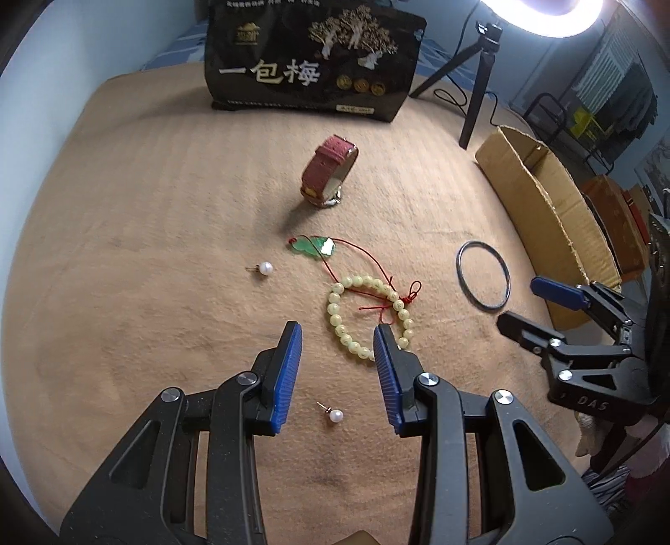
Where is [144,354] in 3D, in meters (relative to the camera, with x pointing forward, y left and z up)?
(0.130, 0.128, -0.060)

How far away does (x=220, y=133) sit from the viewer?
0.740 feet

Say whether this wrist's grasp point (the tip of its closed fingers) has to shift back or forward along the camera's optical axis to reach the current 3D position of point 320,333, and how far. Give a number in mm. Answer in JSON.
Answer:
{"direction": "forward", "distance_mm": 34}

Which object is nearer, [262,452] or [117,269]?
[262,452]

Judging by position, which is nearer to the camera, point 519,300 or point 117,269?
point 117,269

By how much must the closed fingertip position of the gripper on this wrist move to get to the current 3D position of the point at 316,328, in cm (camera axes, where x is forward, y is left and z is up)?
(3.5, 1.2, -0.7)

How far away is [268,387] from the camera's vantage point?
0.07 meters

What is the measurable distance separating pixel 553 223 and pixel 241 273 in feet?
0.96

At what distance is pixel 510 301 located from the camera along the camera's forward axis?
20.8cm

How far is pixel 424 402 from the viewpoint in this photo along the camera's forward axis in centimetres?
6.9

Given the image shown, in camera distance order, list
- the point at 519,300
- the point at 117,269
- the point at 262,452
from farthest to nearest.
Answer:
the point at 519,300 > the point at 117,269 > the point at 262,452

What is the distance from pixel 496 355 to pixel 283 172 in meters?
0.25

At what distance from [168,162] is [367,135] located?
0.22m

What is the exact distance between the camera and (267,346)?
154 millimetres

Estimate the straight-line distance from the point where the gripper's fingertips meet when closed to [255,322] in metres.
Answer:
0.06

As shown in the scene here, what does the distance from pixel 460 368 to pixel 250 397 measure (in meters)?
0.16

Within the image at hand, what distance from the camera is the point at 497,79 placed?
1277mm

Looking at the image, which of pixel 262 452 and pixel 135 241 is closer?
pixel 262 452

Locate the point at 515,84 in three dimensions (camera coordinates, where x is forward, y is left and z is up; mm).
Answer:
(1279, -1426, 1431)

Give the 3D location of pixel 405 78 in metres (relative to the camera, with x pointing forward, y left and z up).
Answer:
(0.235, -0.081, 0.216)

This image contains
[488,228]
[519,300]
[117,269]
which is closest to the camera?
[117,269]

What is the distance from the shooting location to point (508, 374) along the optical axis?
0.576 feet

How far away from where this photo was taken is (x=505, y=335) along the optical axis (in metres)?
0.14

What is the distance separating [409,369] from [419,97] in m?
0.45

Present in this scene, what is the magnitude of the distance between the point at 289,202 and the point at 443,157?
8.09 inches

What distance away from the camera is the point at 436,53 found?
26.07 inches

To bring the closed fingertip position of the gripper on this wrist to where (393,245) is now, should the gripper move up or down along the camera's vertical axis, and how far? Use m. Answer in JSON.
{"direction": "up", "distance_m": 0.050}
